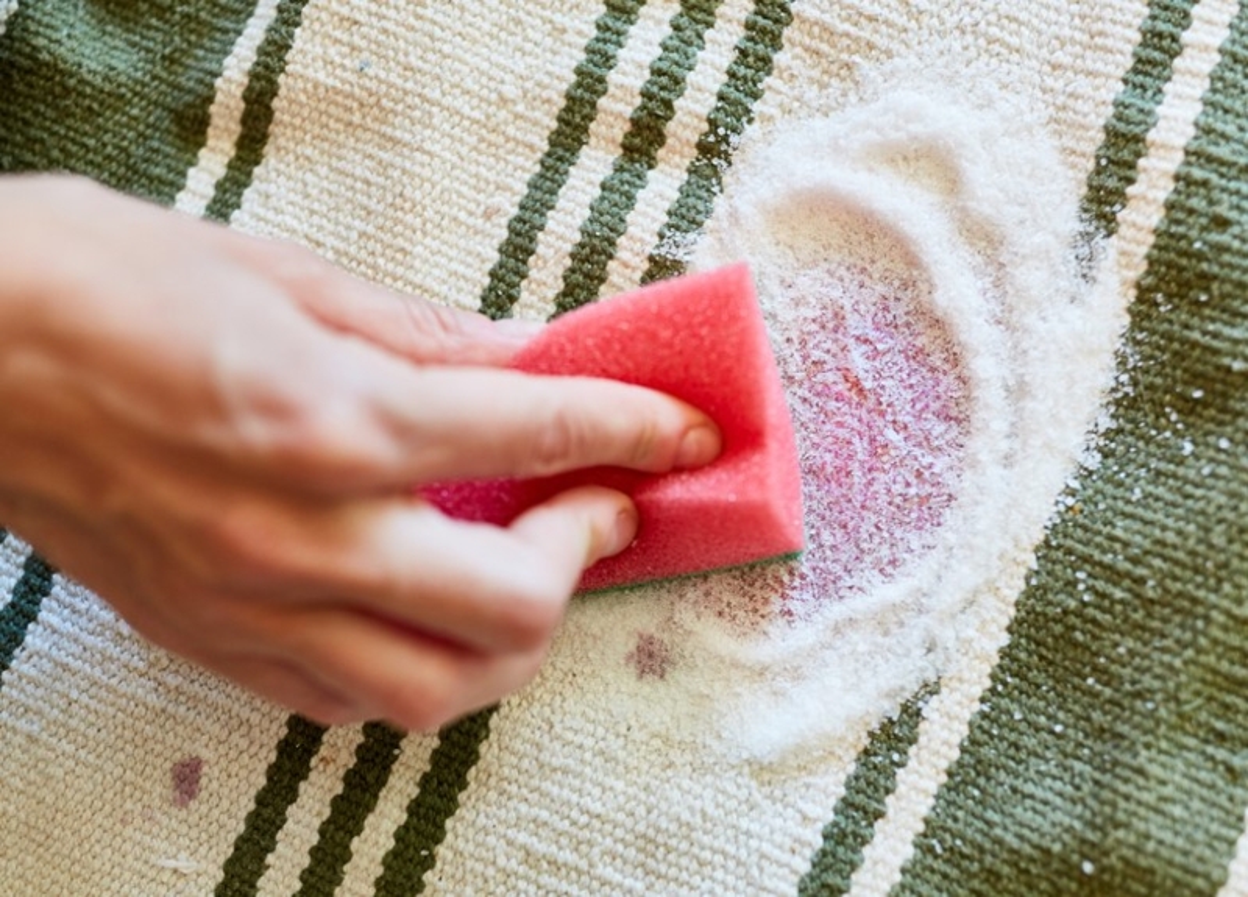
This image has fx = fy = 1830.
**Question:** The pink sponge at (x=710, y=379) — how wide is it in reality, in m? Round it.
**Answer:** Around 0.07 metres.

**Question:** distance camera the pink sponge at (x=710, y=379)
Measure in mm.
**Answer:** Around 420 millimetres.

